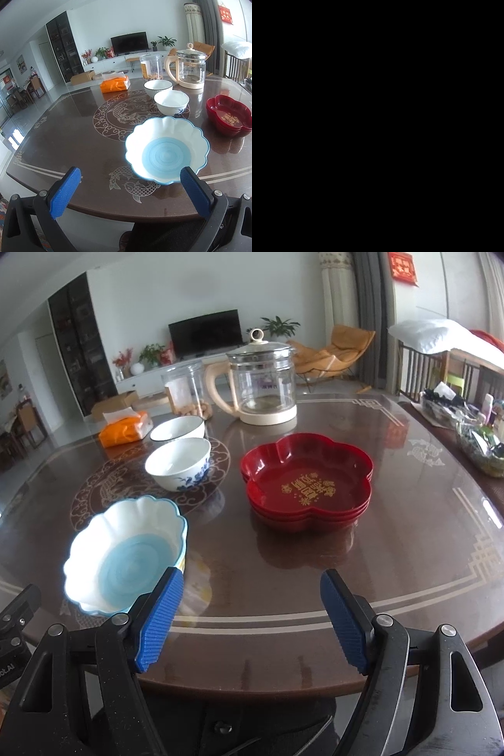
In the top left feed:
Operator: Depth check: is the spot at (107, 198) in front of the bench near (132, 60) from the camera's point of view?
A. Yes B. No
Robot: A
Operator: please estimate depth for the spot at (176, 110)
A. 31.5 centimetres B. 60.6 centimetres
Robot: A
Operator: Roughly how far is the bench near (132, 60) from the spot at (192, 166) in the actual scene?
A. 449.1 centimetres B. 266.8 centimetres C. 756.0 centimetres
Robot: B
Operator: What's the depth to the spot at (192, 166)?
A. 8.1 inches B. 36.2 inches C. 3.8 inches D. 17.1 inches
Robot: A
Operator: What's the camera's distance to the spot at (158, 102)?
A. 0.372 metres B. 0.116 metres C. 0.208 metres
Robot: A
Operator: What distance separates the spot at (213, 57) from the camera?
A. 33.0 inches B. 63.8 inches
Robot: B
